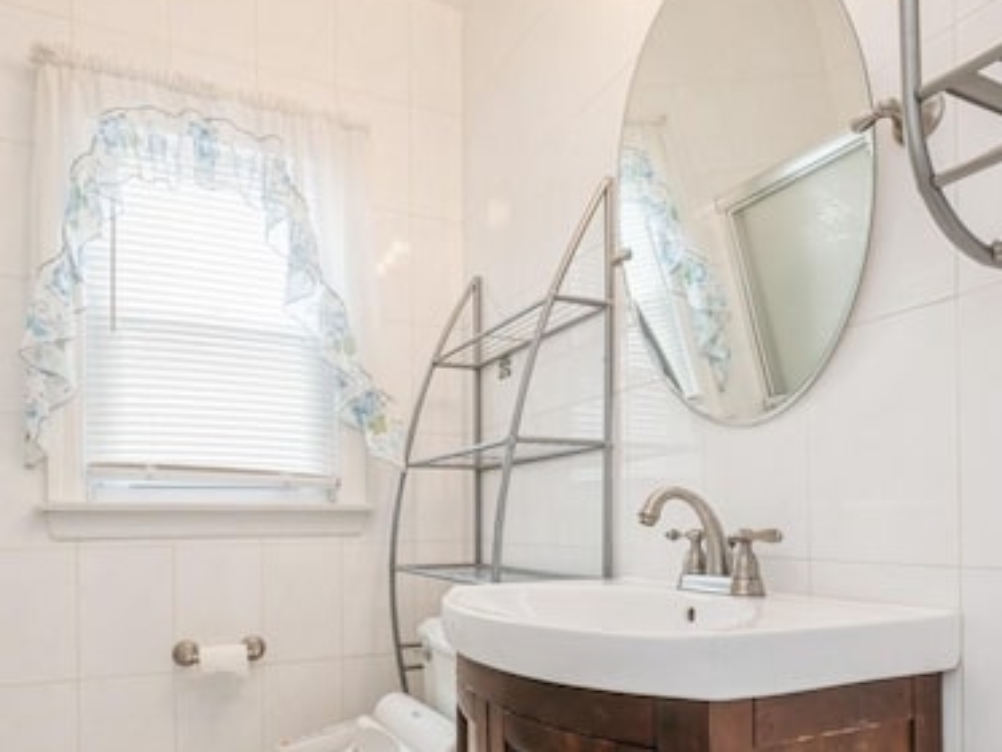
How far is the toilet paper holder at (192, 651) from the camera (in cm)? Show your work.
Edges: (171, 655), (266, 647)
Actual size ≈ 23.3 cm
Apparent size = √((266 − 171)² + (655 − 647)²) = 95 px
Focal length ≈ 780 px
Distance = focal length × actual size ÷ apparent size = 780 × 23.3 ÷ 95 = 191.3 cm
